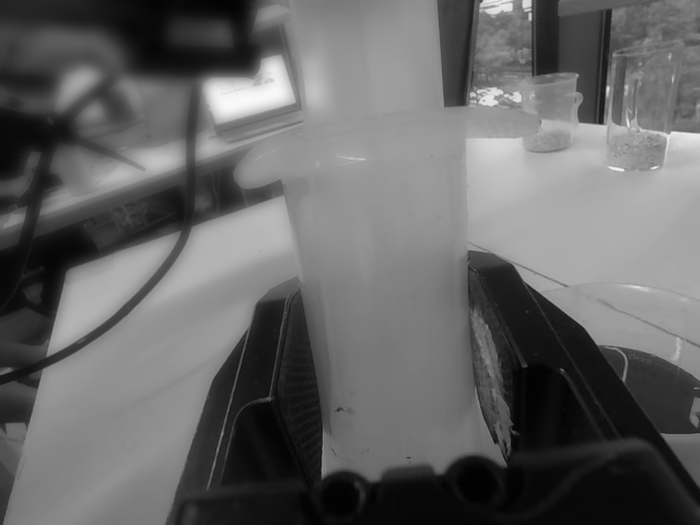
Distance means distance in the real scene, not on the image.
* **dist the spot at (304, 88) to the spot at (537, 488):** 2.9 inches
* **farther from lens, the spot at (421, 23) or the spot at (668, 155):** the spot at (668, 155)
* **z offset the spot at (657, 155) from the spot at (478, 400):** 15.4 inches
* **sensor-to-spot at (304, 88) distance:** 3.2 inches
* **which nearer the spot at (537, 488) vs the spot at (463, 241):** the spot at (537, 488)
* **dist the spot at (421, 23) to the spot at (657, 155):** 20.8 inches
